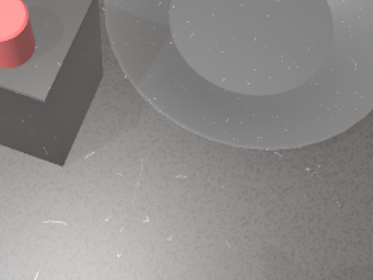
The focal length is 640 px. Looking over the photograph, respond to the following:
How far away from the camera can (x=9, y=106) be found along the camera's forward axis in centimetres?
31.7

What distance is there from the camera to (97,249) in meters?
0.370

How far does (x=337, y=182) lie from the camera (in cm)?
39.8

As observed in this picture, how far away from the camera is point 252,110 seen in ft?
1.310

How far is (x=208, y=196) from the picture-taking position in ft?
1.269
